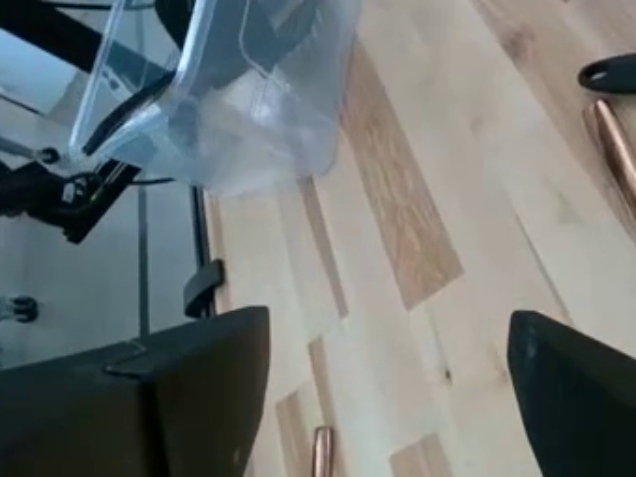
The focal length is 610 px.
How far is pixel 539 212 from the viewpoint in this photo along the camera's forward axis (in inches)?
12.83

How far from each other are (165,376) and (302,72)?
1.377 feet

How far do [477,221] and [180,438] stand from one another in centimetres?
31.0

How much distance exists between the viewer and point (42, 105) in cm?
418.3

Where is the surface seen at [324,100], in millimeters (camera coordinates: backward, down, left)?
(-480, -110, -5)

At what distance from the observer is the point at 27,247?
151.06 inches

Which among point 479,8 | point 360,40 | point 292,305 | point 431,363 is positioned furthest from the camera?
point 360,40

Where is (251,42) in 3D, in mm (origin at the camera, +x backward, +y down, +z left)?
(-419, -136, 46)

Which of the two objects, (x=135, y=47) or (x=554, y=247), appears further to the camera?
(x=135, y=47)

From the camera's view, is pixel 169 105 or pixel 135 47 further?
pixel 135 47

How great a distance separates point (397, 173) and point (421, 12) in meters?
0.134

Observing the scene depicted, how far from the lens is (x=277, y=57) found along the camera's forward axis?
442 millimetres

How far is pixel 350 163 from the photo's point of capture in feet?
1.516

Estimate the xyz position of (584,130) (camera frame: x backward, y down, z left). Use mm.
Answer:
(-321, -58, -143)

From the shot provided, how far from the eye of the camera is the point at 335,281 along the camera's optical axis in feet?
1.414

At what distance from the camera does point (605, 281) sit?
287 mm

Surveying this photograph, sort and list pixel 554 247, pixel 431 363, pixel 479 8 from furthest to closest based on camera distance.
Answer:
pixel 479 8
pixel 431 363
pixel 554 247

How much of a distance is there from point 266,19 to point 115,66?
0.176 m

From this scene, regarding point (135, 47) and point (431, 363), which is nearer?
point (431, 363)

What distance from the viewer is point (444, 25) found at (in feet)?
1.418

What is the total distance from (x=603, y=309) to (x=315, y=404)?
0.199 meters

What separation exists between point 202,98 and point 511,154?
19.3 centimetres

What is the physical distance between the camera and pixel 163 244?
8.264 feet
